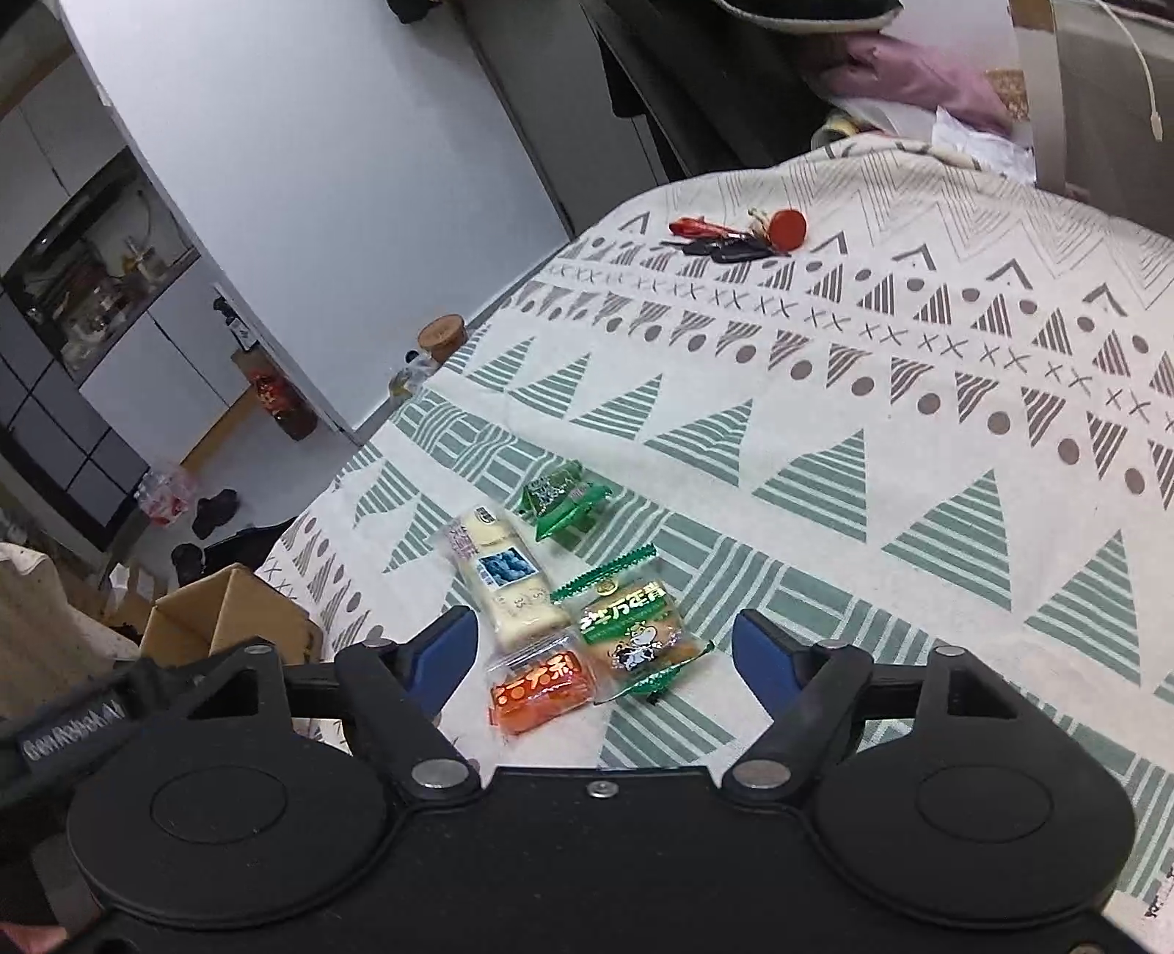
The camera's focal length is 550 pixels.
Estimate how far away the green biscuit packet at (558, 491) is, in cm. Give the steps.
Physical span ~ 3.9 cm
Endpoints: (549, 473), (577, 525)
Span in the image = sqrt((577 - 549)**2 + (525 - 473)**2) = 59 px
Distance from the camera = focal length * physical span / span in the image = 550 * 3.9 / 59 = 36.4 cm
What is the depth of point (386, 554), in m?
0.414
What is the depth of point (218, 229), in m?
0.972
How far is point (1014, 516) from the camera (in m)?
0.218
